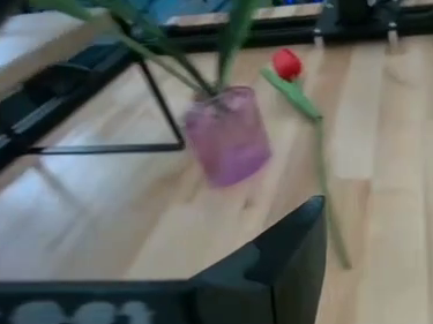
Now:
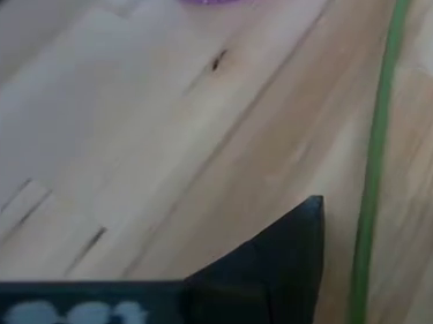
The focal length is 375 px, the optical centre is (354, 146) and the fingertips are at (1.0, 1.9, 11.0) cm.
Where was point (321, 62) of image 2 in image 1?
[292, 190]
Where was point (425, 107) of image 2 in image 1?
[342, 191]
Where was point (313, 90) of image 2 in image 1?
[294, 200]
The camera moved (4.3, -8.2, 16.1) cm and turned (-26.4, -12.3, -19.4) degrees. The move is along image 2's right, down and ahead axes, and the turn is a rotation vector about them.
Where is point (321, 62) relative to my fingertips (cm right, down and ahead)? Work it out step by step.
Same point in image 1: (292, 190)
Lens distortion: small
Without the rotation = (292, 190) rotated by (26.4, 12.3, 19.4) degrees = (391, 4)
Shift in x = 391 − 321 = 70 px
Pixels from centre = 391 − 354 = 37 px
Depth = (focal length × move right − pixels from centre × move ahead) ÷ shift = (375 × 4.3 − 37 × 16.1) ÷ 70 = (1612.5 − 595.7) ÷ 70 = 1016.8 ÷ 70 = 14.5 cm
Right of the camera = (x − centre x) × depth ÷ focal length = (321 − 354) × 14.5 ÷ 375 = -1.3 cm
Down from the camera = (y − centre y) × depth ÷ focal length = (62 − 146) × 14.5 ÷ 375 = -3.2 cm
From the fingertips = (right, down, depth) − fingertips = (-1.3, -3.2, 14.5) − (1.0, 1.9, 11.0) = (-2.3, -5.1, 3.5) cm
Between the fingers? no
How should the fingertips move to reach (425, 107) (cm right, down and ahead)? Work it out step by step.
Same point in image 1: (342, 191)
Lens distortion: small
Without the rotation = (342, 191) rotated by (26.4, 12.3, 19.4) degrees = (440, 22)
Shift in y = 22 − 107 = -85 px
Pixels from centre = 22 − 146 = -124 px
Depth = (focal length × move down − pixels from centre × move ahead) ÷ shift = (375 × (-8.2) − (-124) × 16.1) ÷ (-85) = (-3075 − (-1996.4)) ÷ (-85) = -1078.6 ÷ (-85) = 12.7 cm
Right of the camera = (x − centre x) × depth ÷ focal length = (425 − 354) × 12.7 ÷ 375 = 2.4 cm
Down from the camera = (y − centre y) × depth ÷ focal length = (107 − 146) × 12.7 ÷ 375 = -1.3 cm
From the fingertips = (right, down, depth) − fingertips = (2.4, -1.3, 12.7) − (1.0, 1.9, 11.0) = (1.4, -3.2, 1.7) cm
Between the fingers? no
